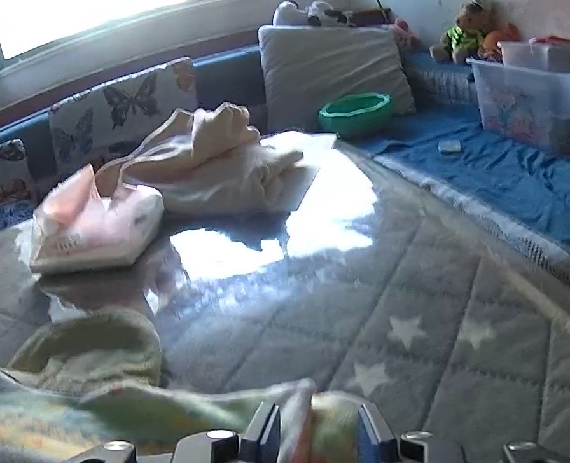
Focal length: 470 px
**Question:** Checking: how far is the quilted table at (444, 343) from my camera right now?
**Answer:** 22.6 centimeters

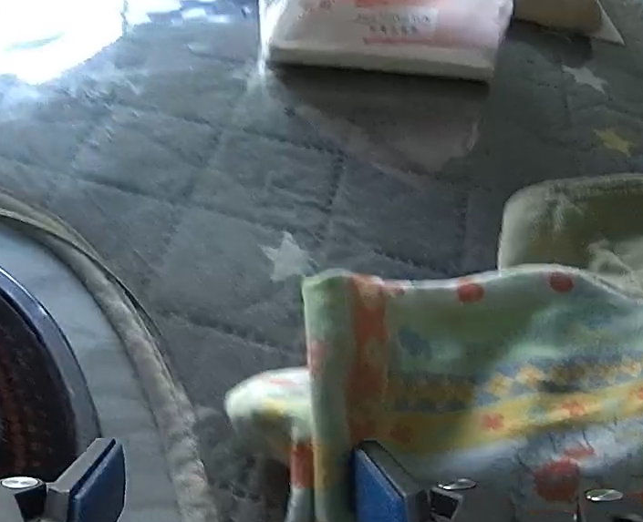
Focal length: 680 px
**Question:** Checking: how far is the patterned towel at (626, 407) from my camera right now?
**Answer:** 19.2 centimeters

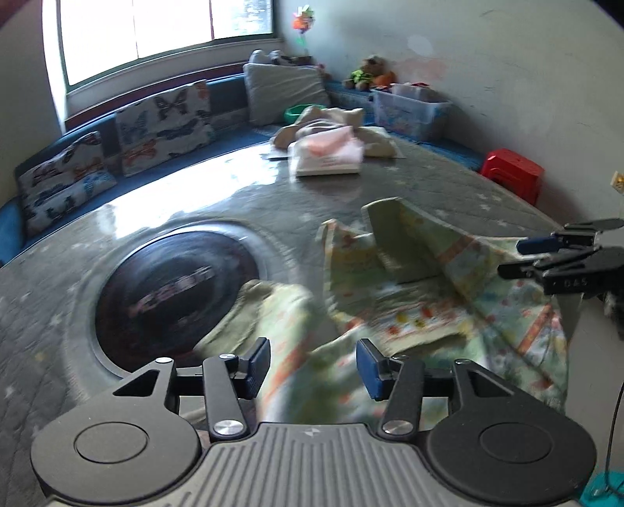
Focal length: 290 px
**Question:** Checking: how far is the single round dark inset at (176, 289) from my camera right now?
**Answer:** 31.6 centimeters

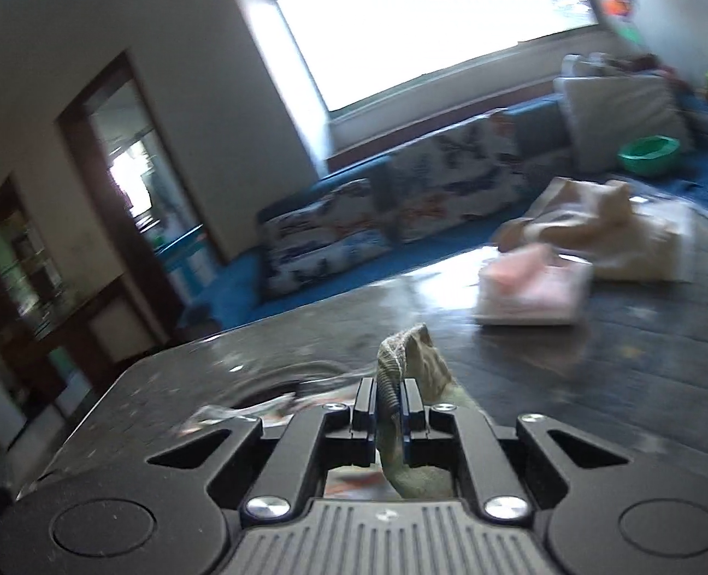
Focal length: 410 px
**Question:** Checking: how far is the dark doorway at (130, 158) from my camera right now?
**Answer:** 358.9 centimeters

